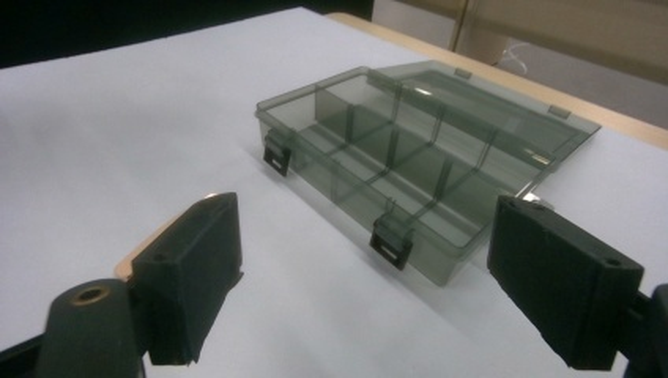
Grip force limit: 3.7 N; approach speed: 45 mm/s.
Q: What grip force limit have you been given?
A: 3.7 N
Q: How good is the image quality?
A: The image is somewhat grainy and soft, with dim lighting.
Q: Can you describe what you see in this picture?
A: An open, translucent plastic organizer with divided compartments sits on a white surface, with dark gripper fingers in the foreground on both sides.
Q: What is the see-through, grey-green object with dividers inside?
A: A plastic compartment box
Q: Check which of point <191, 98> and point <462, 125> is farther from the camera.
A: Point <191, 98>.
Q: Please report the distance between the lens and point <109, 107>. Give it in millimeters. Spell it out.
A: Three hundred forty-eight millimetres.
Q: What's the distance from my viewpoint to the box near <426, 158>? Give it in millimeters. Spell it out.
A: Two hundred fifty-two millimetres.
Q: How far is point <441, 194> from me, looking through this camera? Give it in millimeters. Spell it out.
A: Two hundred fifty-six millimetres.
